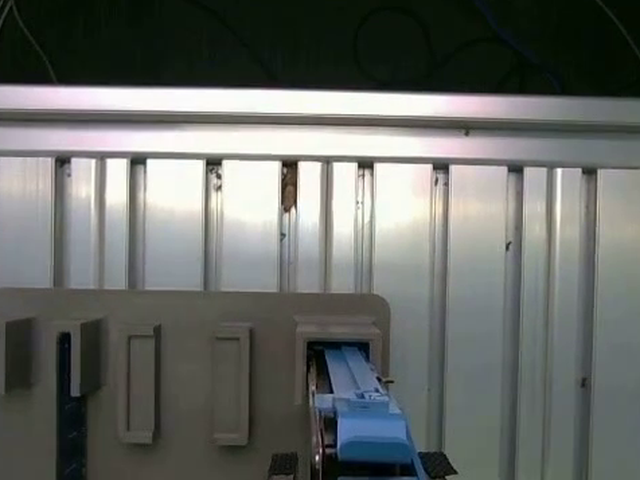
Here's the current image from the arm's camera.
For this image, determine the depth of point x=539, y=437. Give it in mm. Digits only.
279
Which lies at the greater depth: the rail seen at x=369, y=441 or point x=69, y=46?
point x=69, y=46
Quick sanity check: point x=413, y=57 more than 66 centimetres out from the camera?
yes
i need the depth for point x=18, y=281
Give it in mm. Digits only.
280
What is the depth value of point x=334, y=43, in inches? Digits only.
44.3
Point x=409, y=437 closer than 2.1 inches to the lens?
no
